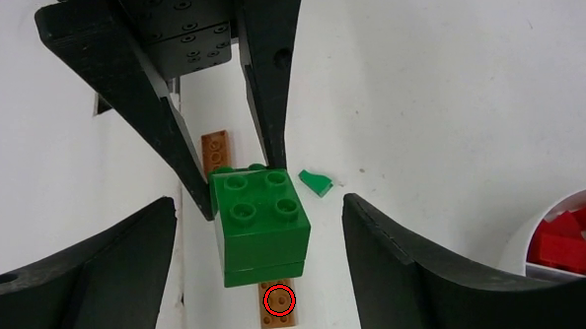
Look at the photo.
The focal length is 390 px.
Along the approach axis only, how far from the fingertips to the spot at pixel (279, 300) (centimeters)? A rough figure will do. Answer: 5
